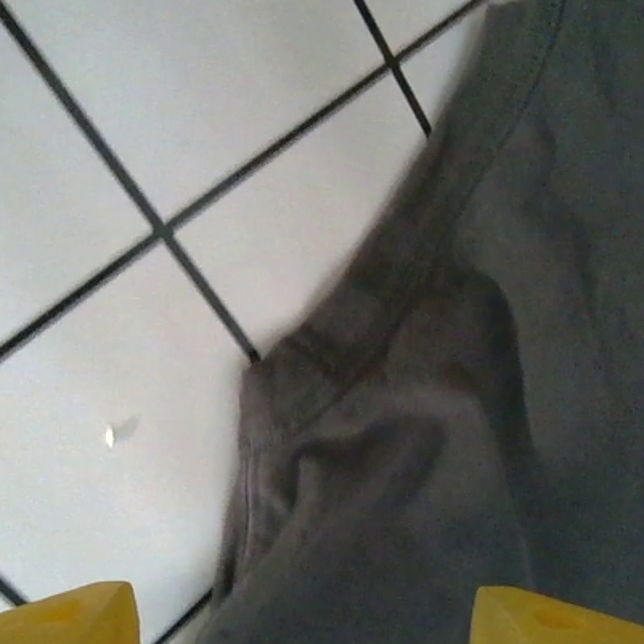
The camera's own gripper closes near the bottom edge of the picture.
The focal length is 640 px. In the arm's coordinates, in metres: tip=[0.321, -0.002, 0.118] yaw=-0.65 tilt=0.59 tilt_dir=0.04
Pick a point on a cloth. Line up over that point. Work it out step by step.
Cloth: pixel (546, 391)
Going straight down, the gripper lands at: (136, 466)
Offset right in the image ≈ 0.165 m
Offset up in the image ≈ 0.015 m
Image right, in the arm's axes = (cos(yaw), sin(yaw)) = (cos(-0.65), sin(-0.65)) = (0.796, -0.605)
Image up, in the arm's axes = (-sin(yaw), cos(yaw)) = (0.605, 0.796)
Move = offset right × image right + offset up × image up = 0.165 × (0.796, -0.605) + 0.015 × (0.605, 0.796) = (0.140, -0.088) m
Target = tip + move = (0.321, -0.002) + (0.140, -0.088) = (0.461, -0.090) m
Length of the move = √(0.140² + (-0.088)²) = 0.165 m
Lined up already (within 0.02 m)? 0.165 ≥ 0.02, so no
